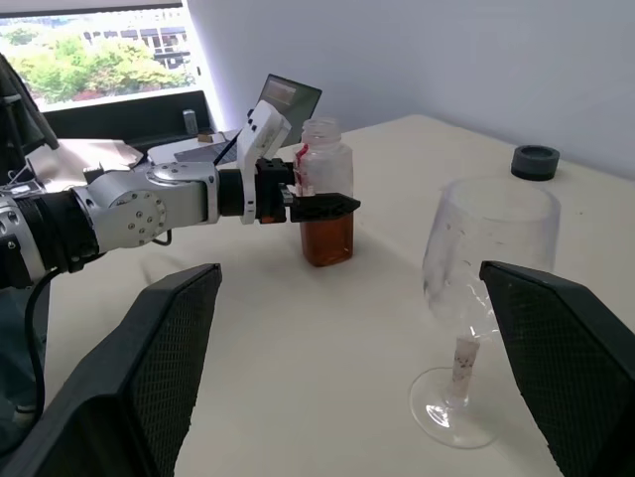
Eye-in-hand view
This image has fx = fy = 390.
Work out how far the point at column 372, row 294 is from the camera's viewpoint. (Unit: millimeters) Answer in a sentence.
The depth of the point at column 372, row 294 is 400 mm.

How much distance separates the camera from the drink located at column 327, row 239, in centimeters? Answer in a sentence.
From the viewpoint of this photo, the drink located at column 327, row 239 is 41 cm away.

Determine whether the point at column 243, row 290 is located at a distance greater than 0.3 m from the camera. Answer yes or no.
yes

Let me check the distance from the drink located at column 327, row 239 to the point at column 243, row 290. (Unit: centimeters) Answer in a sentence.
The distance separating the drink located at column 327, row 239 and the point at column 243, row 290 is roughly 10 cm.

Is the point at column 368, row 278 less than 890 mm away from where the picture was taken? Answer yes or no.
yes

